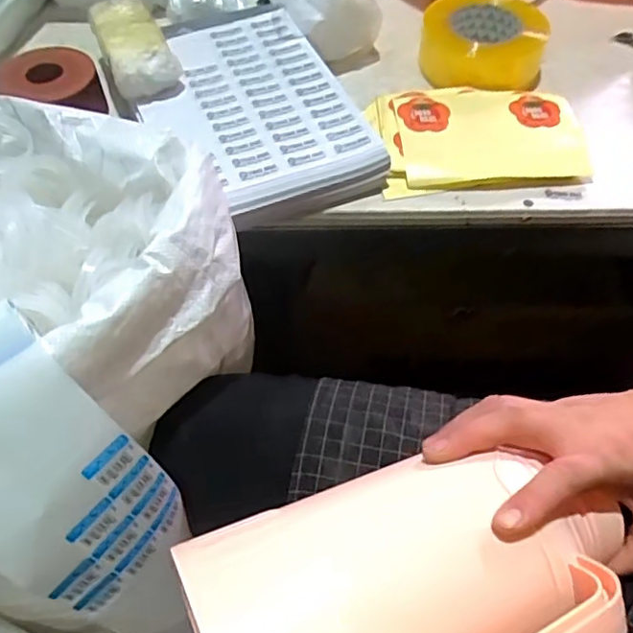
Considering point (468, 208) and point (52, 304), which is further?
point (468, 208)

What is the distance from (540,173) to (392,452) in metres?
0.340

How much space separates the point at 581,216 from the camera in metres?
0.601

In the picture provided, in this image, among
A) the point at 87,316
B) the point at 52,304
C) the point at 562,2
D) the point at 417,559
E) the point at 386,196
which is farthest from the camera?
the point at 562,2

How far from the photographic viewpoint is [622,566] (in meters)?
0.338

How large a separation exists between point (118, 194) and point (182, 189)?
9.7cm

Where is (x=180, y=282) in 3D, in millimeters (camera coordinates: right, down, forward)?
(-95, -22, 425)

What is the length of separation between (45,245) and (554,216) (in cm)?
46.4

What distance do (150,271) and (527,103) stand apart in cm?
46.8

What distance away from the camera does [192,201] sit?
44.3 cm

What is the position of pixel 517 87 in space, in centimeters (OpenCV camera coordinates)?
(22.6, -25.3, 69.2)

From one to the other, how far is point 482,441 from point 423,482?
41mm

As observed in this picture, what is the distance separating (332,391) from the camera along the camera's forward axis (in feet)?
1.629

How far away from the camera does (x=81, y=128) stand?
1.712 ft

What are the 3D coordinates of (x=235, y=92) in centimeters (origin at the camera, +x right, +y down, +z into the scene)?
(-8.4, -23.0, 65.0)

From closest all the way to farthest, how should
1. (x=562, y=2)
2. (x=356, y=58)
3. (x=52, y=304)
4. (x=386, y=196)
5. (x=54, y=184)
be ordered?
(x=52, y=304), (x=54, y=184), (x=386, y=196), (x=356, y=58), (x=562, y=2)

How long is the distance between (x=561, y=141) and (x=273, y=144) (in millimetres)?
300

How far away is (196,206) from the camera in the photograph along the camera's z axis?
44.3 centimetres

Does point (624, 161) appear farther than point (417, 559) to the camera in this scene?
Yes

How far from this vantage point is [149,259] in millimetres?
409

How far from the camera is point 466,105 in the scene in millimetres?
662

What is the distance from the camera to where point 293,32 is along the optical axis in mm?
706

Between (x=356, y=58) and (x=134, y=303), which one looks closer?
(x=134, y=303)
